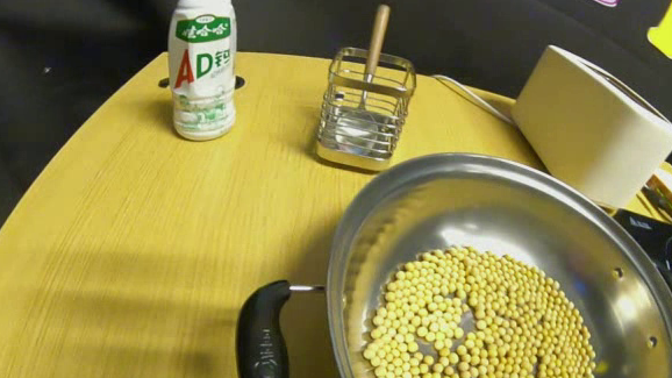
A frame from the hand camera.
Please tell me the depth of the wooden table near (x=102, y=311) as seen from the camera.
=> 19.6cm
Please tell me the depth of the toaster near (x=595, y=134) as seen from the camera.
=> 36.2cm
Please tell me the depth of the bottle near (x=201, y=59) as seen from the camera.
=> 29.7cm
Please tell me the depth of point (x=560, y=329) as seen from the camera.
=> 23.4cm
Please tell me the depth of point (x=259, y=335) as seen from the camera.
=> 12.8cm
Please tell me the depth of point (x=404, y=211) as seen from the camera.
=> 25.2cm
